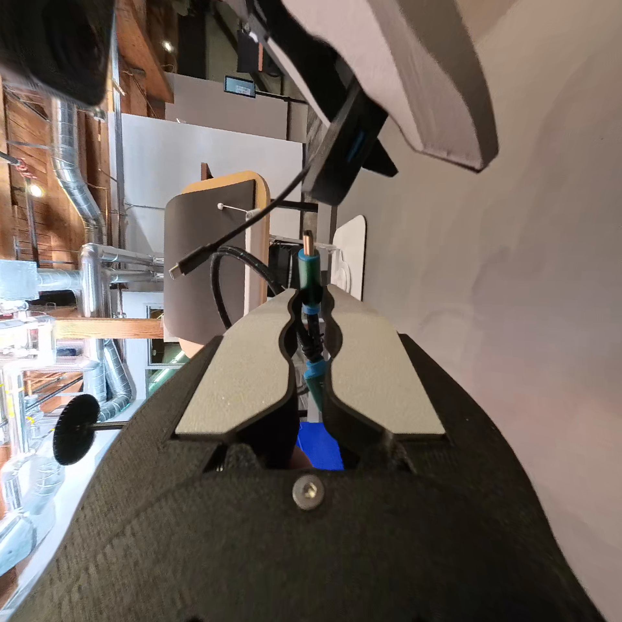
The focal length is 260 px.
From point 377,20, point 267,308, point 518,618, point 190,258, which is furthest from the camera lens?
point 190,258

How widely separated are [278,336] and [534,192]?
184 mm

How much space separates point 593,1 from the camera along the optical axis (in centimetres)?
13.5

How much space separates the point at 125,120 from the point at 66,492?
498.3 centimetres

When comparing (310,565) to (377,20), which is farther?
(377,20)

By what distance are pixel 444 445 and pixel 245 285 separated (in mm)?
397

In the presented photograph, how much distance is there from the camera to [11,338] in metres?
2.256

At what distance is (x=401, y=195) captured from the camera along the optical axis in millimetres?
309

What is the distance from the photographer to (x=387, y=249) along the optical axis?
0.340 metres

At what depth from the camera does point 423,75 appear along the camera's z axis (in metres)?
0.067

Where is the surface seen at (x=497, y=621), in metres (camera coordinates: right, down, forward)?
(0.026, 0.043, 0.036)

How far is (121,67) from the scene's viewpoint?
14.914ft

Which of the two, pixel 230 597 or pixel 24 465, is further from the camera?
pixel 24 465

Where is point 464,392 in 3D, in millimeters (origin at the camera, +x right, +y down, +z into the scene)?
(43, 23, 72)

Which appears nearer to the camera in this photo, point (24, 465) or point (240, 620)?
point (240, 620)

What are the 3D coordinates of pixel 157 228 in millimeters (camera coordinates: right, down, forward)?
(-2529, -1362, 4294)

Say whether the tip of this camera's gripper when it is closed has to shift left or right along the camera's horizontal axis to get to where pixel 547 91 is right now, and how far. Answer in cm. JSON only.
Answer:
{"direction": "right", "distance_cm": 14.1}

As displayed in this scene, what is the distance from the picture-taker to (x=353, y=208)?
0.459 m

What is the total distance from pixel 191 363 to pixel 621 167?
20.7 cm

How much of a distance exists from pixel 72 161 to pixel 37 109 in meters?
1.257

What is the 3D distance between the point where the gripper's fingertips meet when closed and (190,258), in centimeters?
7.2

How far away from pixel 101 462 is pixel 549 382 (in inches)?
8.15

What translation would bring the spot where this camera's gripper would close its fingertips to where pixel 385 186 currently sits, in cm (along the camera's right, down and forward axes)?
(9.9, -15.6, 20.4)

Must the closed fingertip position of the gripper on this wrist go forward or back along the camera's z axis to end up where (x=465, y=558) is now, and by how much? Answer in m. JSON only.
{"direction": "back", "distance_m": 0.102}

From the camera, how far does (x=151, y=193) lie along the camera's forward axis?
422.0 cm

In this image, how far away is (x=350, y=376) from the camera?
7.7cm

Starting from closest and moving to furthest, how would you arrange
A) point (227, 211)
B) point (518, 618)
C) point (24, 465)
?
1. point (518, 618)
2. point (227, 211)
3. point (24, 465)
